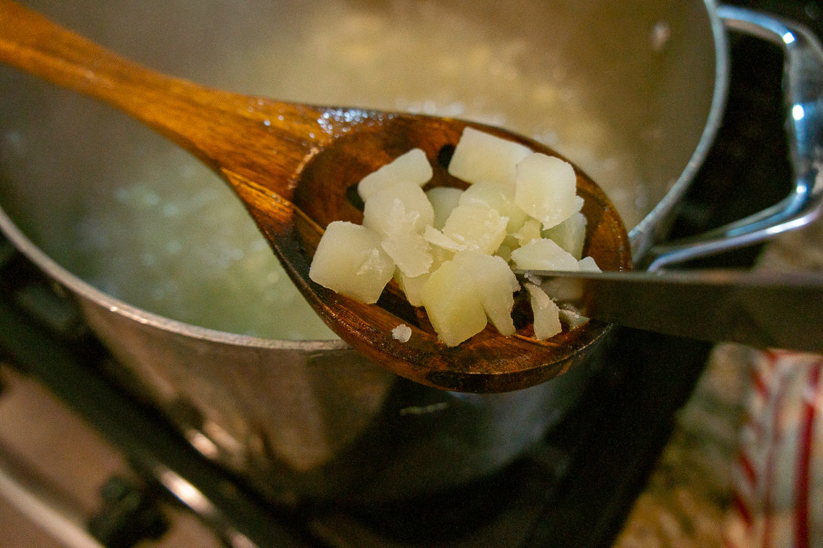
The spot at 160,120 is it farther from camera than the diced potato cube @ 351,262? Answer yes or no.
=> Yes.
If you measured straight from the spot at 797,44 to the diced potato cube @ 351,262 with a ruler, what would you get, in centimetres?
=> 16.5cm.
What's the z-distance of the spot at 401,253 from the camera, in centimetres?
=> 15.2cm.
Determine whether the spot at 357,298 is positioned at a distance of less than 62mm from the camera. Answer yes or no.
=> No.
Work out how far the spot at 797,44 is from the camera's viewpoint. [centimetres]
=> 21.3cm.
